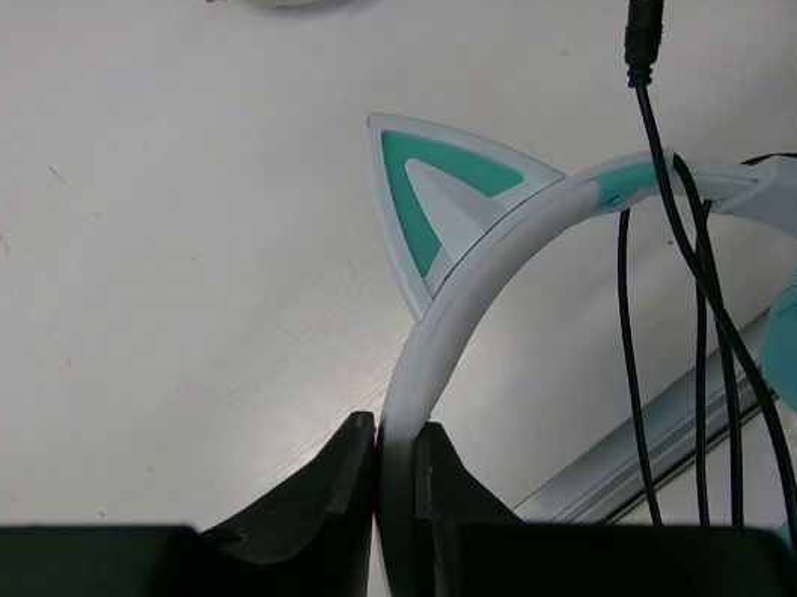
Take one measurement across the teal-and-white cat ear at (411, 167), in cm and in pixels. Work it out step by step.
Actual span ≈ 4.0 cm
Edge pixels: (367, 123), (481, 237)
Span in the image = √((481 − 367)² + (237 − 123)²) = 161 px
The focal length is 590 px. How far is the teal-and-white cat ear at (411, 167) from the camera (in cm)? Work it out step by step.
Depth = focal length × actual span ÷ span in the image = 590 × 4.0 ÷ 161 = 14.7 cm
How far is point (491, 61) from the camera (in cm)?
36.7
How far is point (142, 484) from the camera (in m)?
0.410
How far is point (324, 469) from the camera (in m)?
0.105
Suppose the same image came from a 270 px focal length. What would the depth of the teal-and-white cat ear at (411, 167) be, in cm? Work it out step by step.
Depth = focal length × actual span ÷ span in the image = 270 × 4.0 ÷ 161 = 6.7 cm
